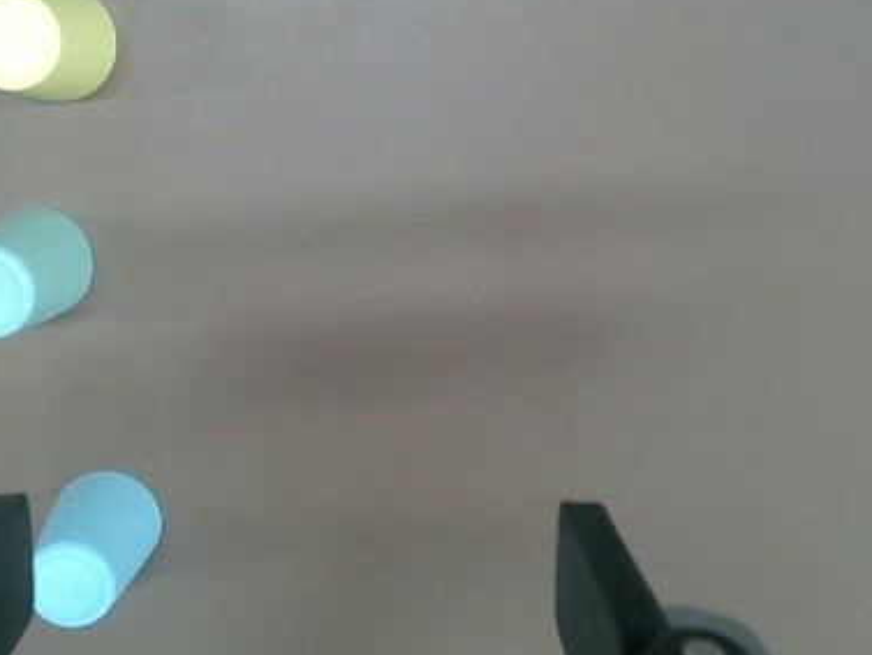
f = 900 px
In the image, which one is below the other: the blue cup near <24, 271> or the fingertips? The fingertips.
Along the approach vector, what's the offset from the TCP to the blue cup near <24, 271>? 34.7 cm.
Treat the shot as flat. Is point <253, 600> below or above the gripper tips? Below.
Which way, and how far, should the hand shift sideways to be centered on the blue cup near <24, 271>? 17.8 cm left.
